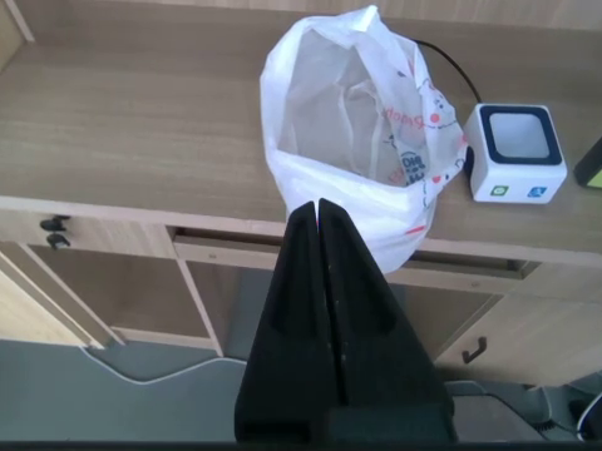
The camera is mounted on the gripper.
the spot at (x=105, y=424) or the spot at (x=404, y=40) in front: The spot at (x=404, y=40)
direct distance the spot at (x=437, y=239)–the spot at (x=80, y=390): 39.5 inches
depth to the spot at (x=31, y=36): 27.2 inches
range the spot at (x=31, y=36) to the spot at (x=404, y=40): 24.0 inches
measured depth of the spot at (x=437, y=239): 20.1 inches
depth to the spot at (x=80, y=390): 41.5 inches
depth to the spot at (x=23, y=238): 24.4 inches
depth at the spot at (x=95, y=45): 27.5 inches
